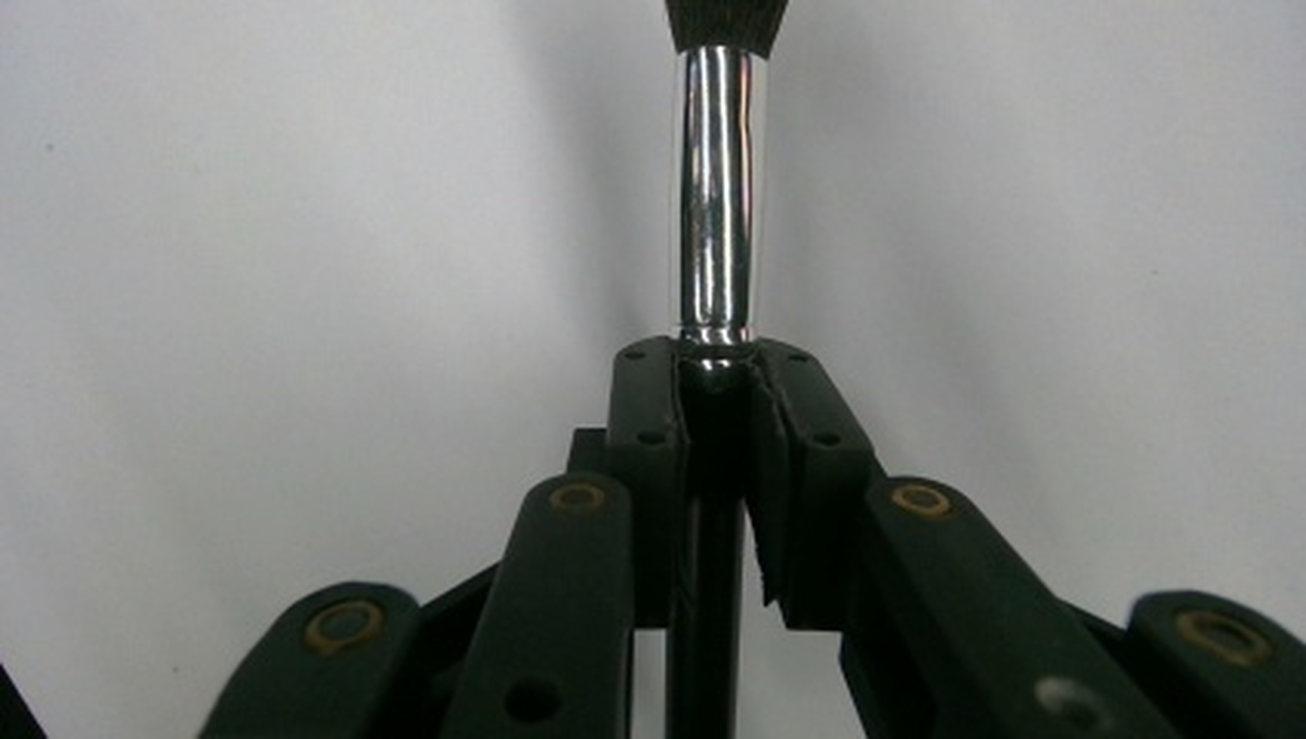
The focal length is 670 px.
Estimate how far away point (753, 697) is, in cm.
13.8
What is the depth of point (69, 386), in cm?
13.5
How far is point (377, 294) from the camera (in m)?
0.134
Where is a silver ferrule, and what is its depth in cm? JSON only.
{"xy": [719, 69], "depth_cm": 8.0}
